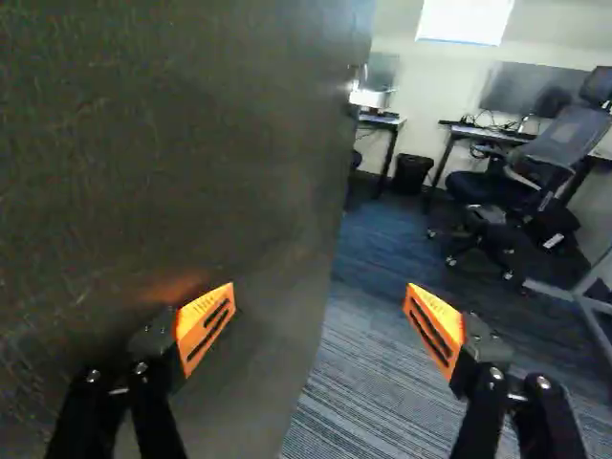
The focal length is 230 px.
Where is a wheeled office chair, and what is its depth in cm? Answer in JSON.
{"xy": [526, 172], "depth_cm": 143.7}
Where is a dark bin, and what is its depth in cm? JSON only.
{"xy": [412, 172], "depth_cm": 253.6}
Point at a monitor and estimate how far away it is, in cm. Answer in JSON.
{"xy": [515, 92], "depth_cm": 192.6}
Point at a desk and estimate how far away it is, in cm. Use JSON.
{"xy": [483, 132], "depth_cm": 198.8}
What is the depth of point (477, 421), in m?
0.085
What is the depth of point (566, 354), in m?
1.116
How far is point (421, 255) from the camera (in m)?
1.728
